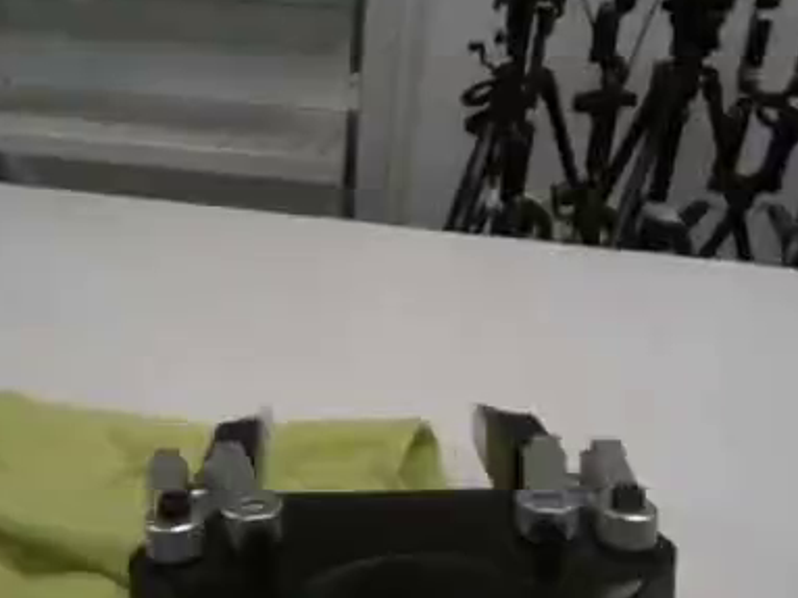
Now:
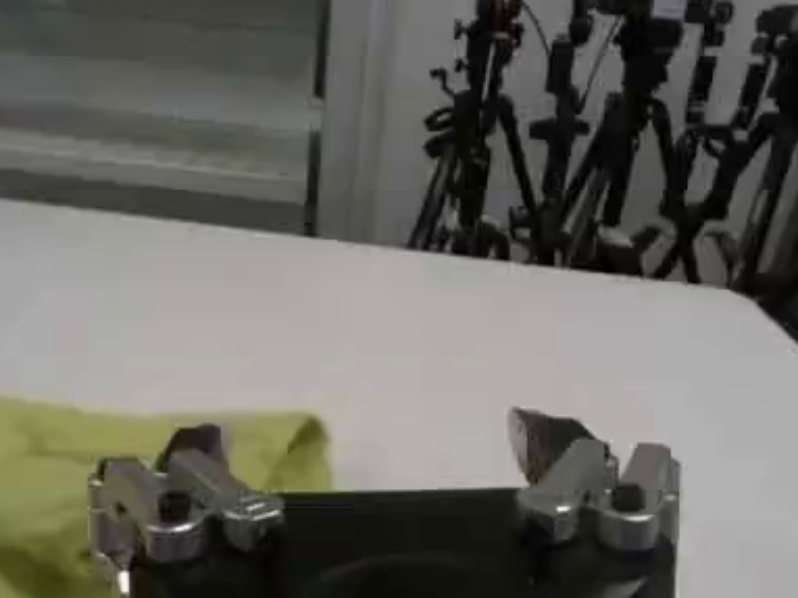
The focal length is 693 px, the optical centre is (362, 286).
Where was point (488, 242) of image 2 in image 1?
[530, 220]
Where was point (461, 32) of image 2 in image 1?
[501, 2]
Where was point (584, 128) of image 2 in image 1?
[630, 99]
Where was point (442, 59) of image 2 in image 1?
[481, 31]
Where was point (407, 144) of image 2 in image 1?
[445, 122]
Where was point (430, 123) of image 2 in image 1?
[468, 98]
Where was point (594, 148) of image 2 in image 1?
[641, 121]
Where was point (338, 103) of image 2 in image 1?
[375, 80]
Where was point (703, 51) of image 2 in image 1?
[757, 14]
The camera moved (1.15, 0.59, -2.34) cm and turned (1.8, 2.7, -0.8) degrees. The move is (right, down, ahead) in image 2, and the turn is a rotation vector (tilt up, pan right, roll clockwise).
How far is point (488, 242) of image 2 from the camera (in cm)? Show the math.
Match in image 1: (530, 220)
Lens distortion: small
With the camera's turn undone = (530, 220) rotated by (-1.8, -2.7, 0.8) degrees = (496, 245)
Shift in x = 496 - 488 = 8 px, too small to triangulate
Estimated depth ≈ 118.3 cm
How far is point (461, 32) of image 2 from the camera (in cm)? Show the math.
Match in image 1: (501, 2)
Lens distortion: small
With the camera's turn undone = (501, 2) rotated by (-1.8, -2.7, 0.8) degrees = (470, 31)
Shift in x = 470 - 461 = 9 px, too small to triangulate
Estimated depth ≈ 116.1 cm
